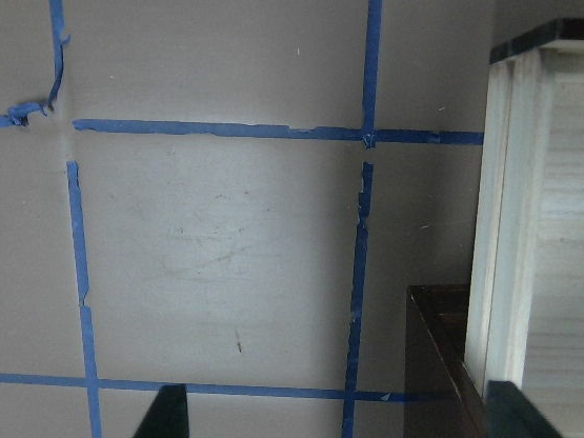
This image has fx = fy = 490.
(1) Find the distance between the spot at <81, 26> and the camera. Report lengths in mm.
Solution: About 375 mm.
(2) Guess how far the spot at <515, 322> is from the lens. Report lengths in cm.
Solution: Estimated at 24.1 cm.
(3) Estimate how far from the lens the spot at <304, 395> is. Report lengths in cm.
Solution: I'd say 45.1 cm.
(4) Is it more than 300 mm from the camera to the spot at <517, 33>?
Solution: yes
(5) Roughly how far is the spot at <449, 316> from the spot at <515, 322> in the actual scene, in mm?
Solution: approx 117 mm
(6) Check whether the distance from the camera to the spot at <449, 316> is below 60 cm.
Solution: yes
